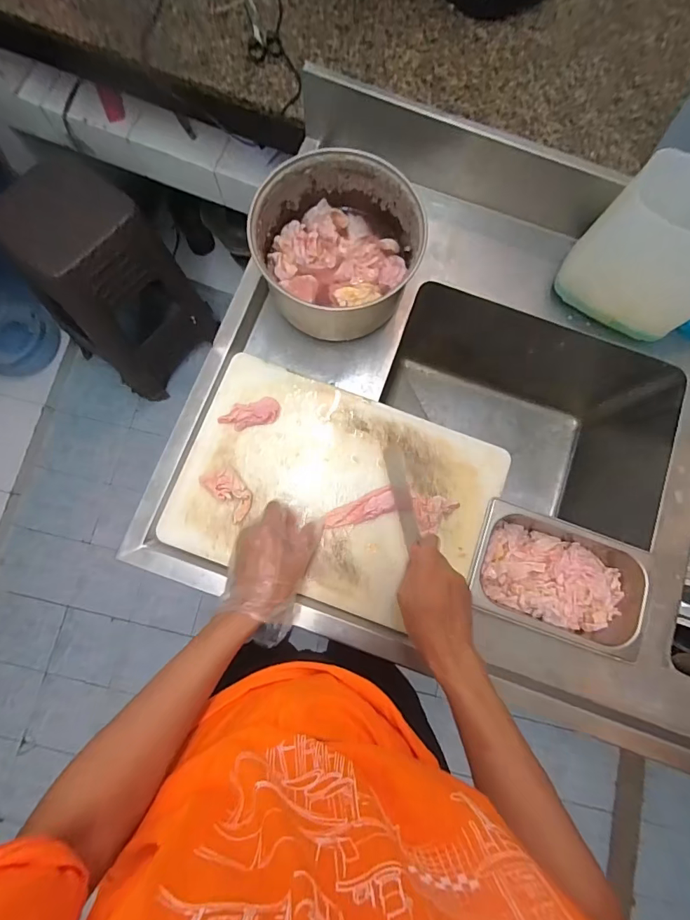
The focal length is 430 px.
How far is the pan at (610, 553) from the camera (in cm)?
65.2
